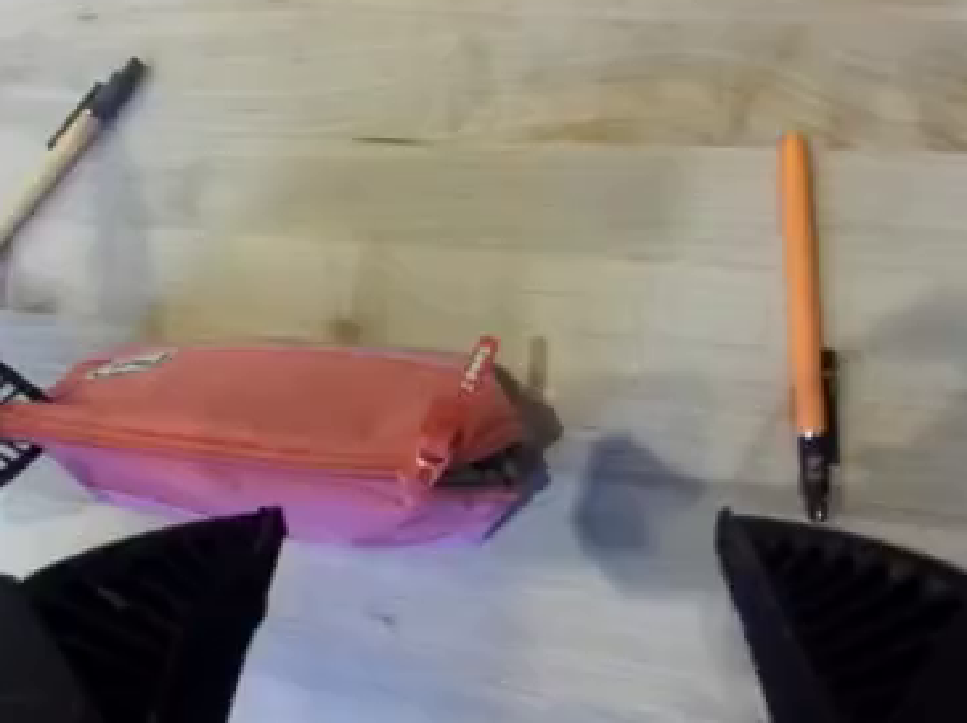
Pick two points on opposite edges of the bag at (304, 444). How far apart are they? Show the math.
Physical size ≈ 19.1 cm
Opposite edges: (49, 452), (526, 438)
Apparent size = √((526 − 49)² + (452 − 438)²) = 477 px
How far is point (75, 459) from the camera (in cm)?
39.1
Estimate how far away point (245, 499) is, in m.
0.373
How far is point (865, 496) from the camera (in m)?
0.366
